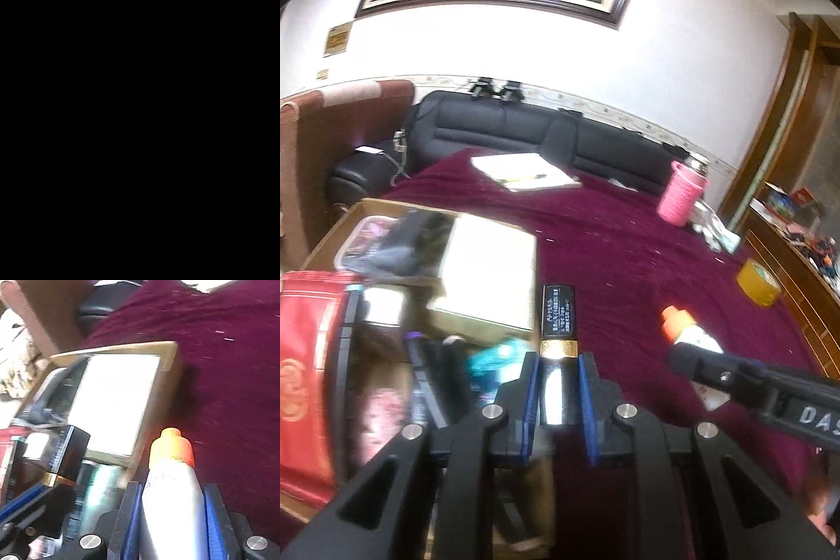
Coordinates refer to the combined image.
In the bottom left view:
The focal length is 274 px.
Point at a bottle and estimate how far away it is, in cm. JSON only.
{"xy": [173, 499], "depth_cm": 10.1}
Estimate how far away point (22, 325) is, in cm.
215.4
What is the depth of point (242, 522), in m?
0.093
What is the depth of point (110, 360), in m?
0.270
